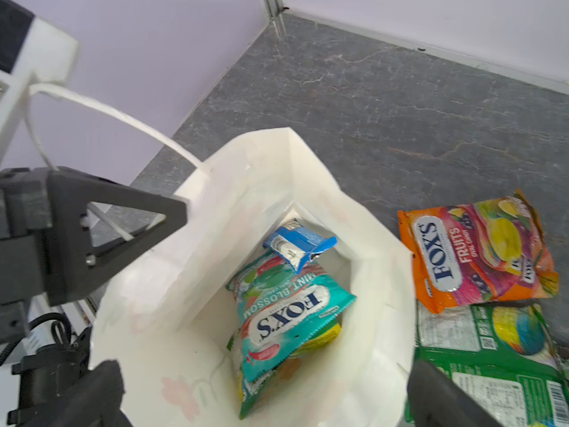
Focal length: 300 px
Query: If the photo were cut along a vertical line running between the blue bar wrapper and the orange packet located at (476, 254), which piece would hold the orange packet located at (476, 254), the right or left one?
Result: right
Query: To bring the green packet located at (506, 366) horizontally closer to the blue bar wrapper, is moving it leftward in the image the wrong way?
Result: no
